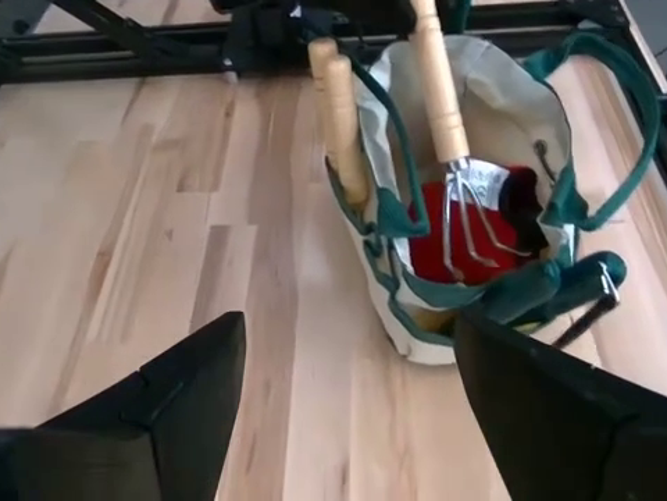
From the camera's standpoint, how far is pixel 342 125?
0.28 m

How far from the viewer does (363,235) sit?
286 millimetres

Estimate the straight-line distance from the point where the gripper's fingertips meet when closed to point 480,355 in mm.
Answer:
29

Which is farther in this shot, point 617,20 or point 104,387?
point 617,20

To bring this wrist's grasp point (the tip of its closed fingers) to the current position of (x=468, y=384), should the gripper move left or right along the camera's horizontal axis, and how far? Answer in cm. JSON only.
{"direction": "right", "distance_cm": 2.4}

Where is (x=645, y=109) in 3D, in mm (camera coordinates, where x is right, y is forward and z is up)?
(171, 252, 77)

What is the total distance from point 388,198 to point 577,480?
7.06 inches

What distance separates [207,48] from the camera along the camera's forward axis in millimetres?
522

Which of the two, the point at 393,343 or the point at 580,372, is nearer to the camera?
the point at 580,372

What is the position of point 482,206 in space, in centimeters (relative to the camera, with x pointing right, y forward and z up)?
(8.5, 26.2, 2.5)

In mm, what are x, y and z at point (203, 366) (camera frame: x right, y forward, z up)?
(-22, 75, -20)

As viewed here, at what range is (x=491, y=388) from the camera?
91 mm

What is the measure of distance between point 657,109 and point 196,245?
0.34 metres

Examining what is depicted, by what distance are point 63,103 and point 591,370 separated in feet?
2.00

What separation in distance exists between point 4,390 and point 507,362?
0.40m

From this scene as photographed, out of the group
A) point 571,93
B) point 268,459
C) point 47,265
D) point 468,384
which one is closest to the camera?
point 468,384

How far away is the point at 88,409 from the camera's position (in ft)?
0.20

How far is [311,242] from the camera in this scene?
0.40 meters

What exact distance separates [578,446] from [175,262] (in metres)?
0.38

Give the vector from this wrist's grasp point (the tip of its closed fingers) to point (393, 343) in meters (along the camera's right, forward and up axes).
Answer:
(0.039, 0.234, -0.051)

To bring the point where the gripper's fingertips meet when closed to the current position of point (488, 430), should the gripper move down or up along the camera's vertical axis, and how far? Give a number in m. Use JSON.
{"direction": "down", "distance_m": 0.018}

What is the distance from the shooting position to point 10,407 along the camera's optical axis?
338mm

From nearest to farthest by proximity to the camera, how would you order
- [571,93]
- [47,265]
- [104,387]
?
1. [104,387]
2. [47,265]
3. [571,93]

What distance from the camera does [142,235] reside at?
0.41m

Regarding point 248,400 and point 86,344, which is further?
point 86,344

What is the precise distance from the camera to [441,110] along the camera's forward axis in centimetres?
23.6

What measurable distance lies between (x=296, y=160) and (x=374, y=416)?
0.25 m
